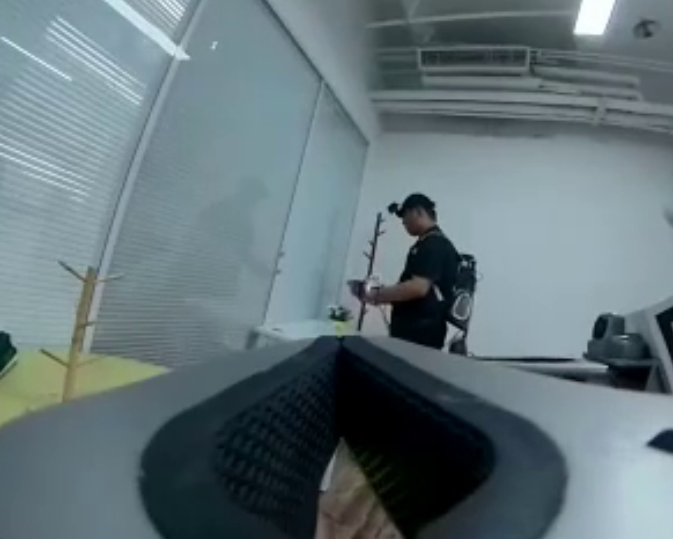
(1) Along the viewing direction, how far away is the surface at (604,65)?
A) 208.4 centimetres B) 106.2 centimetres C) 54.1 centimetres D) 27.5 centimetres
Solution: A) 208.4 centimetres
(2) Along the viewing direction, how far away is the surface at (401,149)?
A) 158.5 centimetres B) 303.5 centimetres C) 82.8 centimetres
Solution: B) 303.5 centimetres
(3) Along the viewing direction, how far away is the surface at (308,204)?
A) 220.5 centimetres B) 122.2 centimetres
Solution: A) 220.5 centimetres
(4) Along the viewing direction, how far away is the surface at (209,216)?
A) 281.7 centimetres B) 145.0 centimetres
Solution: B) 145.0 centimetres
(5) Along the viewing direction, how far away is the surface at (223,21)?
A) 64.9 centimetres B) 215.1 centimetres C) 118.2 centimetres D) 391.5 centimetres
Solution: C) 118.2 centimetres
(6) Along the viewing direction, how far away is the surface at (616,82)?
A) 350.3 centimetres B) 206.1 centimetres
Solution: B) 206.1 centimetres
